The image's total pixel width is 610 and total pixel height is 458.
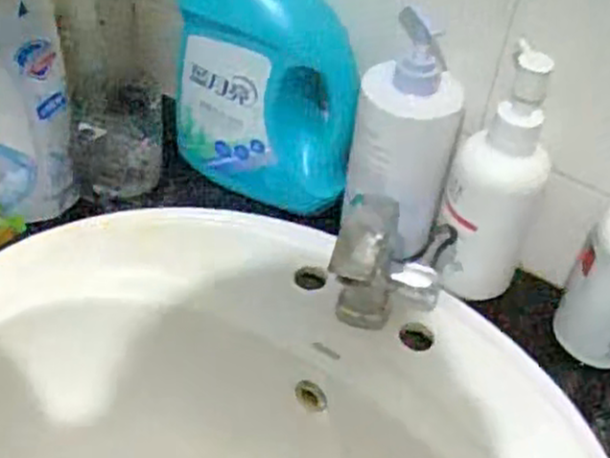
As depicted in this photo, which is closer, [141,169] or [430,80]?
[430,80]

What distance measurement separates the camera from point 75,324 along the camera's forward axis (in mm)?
609

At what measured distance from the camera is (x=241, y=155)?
2.295 ft

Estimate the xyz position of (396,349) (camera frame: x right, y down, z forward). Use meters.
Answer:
(0.072, 0.095, 0.612)

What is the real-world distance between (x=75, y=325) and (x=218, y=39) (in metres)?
0.260

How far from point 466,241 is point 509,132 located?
0.318 feet

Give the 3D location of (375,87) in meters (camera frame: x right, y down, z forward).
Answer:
(0.055, -0.110, 0.595)

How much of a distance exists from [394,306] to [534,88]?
7.73 inches

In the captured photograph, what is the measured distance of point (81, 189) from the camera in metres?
0.705

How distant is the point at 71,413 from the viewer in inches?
23.41

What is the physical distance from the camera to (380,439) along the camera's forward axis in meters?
0.606

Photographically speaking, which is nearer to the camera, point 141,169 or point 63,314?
point 63,314

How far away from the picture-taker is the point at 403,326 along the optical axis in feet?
2.010

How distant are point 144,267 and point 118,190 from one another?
0.384 ft

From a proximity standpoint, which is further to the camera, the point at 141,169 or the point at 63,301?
the point at 141,169

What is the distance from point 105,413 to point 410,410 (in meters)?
0.237

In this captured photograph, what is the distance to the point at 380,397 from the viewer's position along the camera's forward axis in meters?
0.603

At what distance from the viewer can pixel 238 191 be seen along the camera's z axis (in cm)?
72.4

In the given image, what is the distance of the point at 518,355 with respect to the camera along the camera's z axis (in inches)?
23.32

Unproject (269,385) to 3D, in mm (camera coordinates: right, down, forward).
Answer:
(-29, 125, 616)

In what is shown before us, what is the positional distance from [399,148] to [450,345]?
15.9 centimetres
